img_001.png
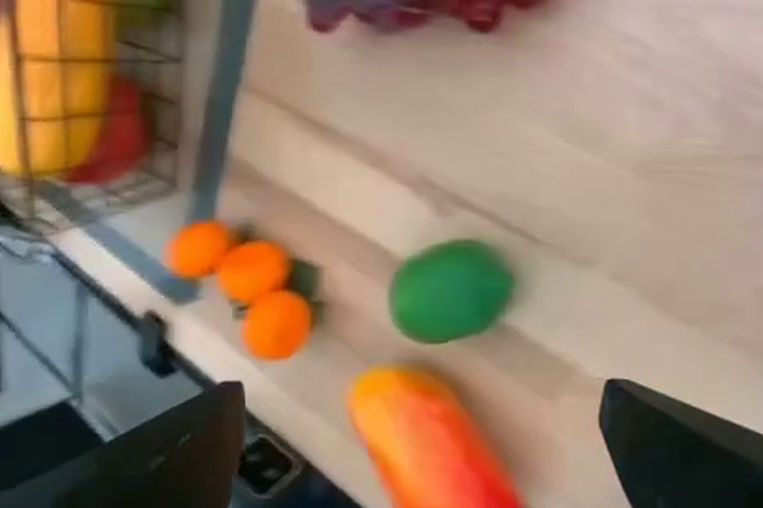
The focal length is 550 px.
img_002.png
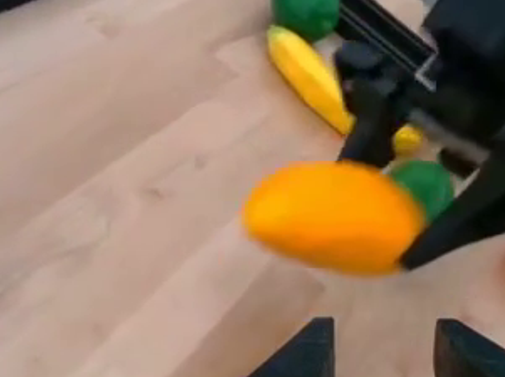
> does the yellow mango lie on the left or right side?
right
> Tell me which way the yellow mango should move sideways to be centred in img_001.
right
